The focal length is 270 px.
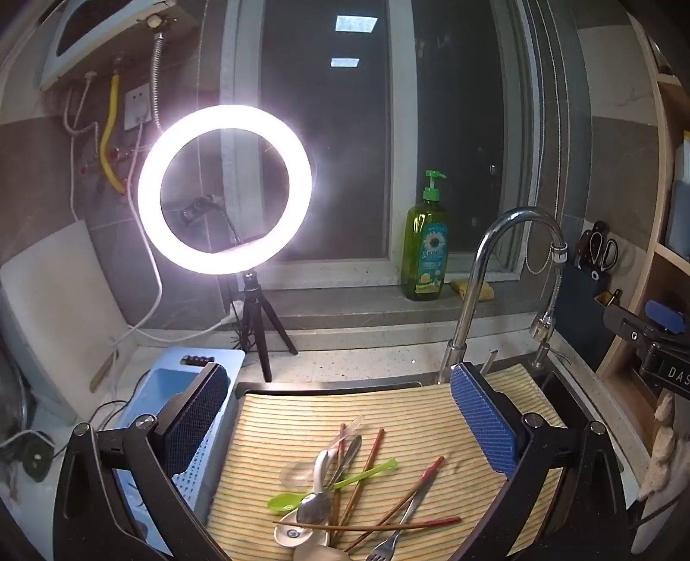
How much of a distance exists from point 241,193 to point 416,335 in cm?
50.3

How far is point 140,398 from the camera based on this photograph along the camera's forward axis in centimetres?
32.1

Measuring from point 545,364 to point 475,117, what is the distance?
630mm

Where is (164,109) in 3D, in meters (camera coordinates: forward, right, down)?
(0.332, -0.330, -0.335)

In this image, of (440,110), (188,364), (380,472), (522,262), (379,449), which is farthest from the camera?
(522,262)

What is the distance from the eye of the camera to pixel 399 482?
26.8 cm

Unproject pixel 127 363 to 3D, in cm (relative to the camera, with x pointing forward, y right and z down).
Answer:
(47.9, -52.5, 19.1)

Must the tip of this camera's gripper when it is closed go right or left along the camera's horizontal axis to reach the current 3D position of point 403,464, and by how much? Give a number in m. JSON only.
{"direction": "right", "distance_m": 0.086}

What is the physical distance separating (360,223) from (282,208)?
0.256 metres

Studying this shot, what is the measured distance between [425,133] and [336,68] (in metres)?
0.255

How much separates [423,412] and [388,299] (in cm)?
28.4

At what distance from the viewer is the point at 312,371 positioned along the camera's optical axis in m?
0.513

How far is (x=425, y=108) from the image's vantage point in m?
0.489

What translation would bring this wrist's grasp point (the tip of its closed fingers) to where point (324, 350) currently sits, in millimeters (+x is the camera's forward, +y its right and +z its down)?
(438, -32, 105)

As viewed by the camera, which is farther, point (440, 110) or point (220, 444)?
point (440, 110)

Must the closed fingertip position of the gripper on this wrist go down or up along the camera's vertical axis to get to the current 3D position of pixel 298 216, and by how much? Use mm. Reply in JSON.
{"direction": "up", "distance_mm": 143}

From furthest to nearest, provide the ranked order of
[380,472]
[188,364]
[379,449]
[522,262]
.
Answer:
[522,262] → [188,364] → [379,449] → [380,472]

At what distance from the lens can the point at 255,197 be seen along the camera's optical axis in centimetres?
54.1

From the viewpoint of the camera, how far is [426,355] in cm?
54.7

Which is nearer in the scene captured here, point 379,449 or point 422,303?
point 379,449

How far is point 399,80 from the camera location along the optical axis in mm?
434

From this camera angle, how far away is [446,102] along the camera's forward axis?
1.583 ft

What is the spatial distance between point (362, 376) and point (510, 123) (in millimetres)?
756

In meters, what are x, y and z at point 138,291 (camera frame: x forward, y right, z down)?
(0.484, -0.467, 0.010)

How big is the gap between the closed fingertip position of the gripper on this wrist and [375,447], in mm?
271

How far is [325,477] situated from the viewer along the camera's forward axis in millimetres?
280

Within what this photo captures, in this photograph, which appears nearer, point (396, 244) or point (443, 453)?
point (443, 453)
